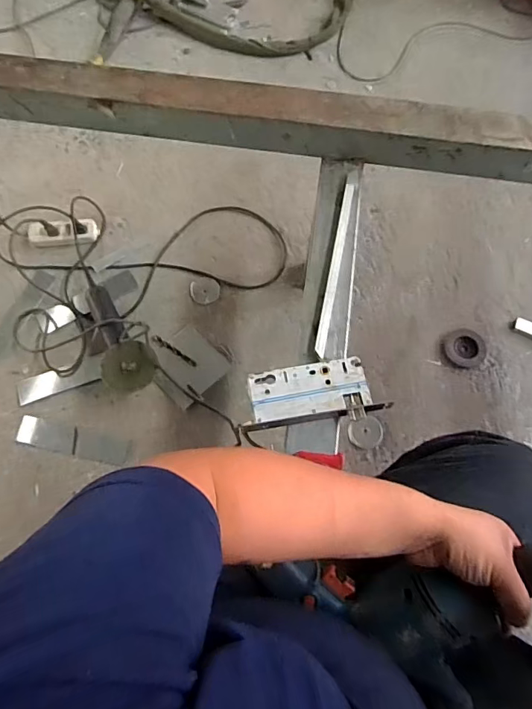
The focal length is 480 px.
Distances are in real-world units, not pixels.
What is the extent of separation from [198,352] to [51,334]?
1.148 feet

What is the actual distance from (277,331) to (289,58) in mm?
954

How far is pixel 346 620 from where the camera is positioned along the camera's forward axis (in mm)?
431

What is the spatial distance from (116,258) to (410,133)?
0.743 metres

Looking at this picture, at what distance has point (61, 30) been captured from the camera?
1.525 m

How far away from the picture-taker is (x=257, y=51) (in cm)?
151.4

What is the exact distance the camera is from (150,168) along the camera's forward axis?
4.282ft

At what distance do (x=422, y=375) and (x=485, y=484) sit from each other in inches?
22.10

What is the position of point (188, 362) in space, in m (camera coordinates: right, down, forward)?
(-0.179, 0.018, 1.107)

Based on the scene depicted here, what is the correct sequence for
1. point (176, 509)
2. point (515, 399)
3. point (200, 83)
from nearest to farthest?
point (176, 509)
point (200, 83)
point (515, 399)

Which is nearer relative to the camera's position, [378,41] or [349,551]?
[349,551]

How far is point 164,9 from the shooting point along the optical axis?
5.160ft

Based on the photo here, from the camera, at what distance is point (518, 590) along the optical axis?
1.293ft

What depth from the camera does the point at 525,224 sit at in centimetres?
131.9

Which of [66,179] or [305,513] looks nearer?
[305,513]

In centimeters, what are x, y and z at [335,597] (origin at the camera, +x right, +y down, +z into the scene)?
(6.7, 23.3, 45.6)

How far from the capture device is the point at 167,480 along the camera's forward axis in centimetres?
31.6

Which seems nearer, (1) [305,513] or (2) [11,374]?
(1) [305,513]

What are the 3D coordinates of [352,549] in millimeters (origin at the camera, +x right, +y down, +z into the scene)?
(71, 162, 395)

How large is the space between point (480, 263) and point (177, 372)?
0.825 m

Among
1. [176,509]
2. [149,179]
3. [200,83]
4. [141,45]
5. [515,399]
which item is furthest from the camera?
[141,45]

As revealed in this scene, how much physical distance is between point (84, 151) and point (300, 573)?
4.290 feet

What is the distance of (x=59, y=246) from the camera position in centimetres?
120.7
